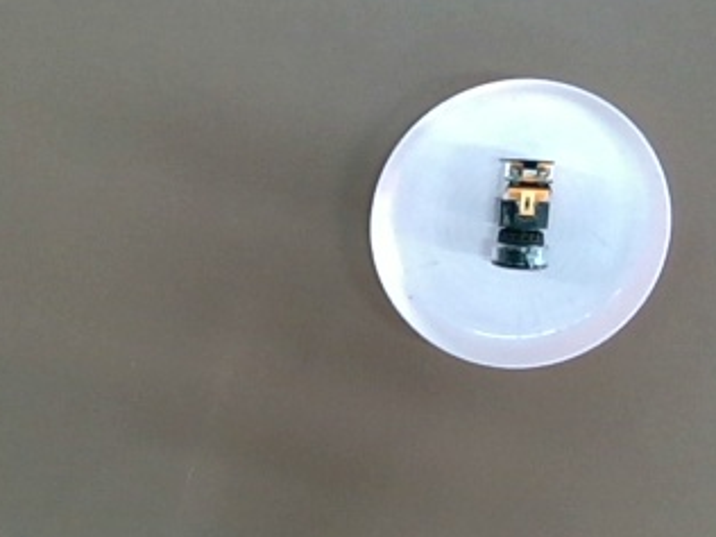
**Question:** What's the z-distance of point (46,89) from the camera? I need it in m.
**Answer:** Looks like 0.554 meters.

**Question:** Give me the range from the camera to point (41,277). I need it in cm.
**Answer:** Roughly 59.1 centimeters.

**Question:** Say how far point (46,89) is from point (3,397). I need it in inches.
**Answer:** Around 8.7 inches.

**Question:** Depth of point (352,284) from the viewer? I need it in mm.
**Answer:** Approximately 581 millimeters.

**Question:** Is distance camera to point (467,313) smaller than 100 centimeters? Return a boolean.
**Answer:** True

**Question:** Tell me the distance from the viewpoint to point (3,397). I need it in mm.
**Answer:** That's 618 millimeters.

